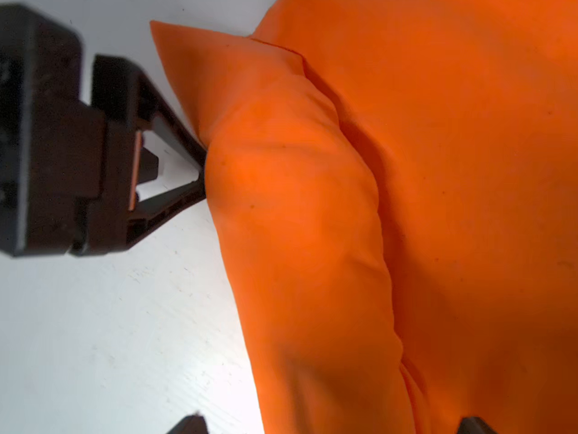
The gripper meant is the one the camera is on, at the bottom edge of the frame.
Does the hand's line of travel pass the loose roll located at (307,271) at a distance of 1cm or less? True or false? False
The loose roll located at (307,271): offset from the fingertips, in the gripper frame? Left: 1.0cm; up: 2.4cm; forward: 5.2cm
